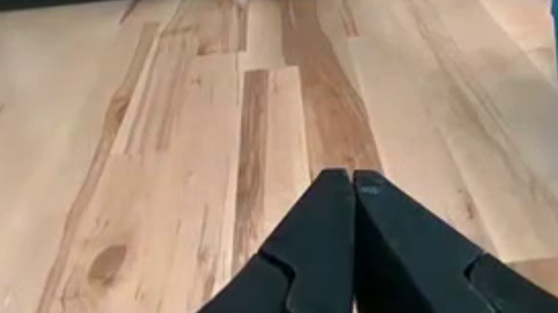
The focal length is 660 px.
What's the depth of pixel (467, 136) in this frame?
Close to 42.3 centimetres.
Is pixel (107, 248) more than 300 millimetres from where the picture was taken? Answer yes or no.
yes
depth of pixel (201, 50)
I'd estimate 58.8 centimetres.
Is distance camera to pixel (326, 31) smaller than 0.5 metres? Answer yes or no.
no
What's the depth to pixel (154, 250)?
Looks like 36.2 centimetres.
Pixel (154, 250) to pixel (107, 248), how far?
Around 2.7 centimetres.
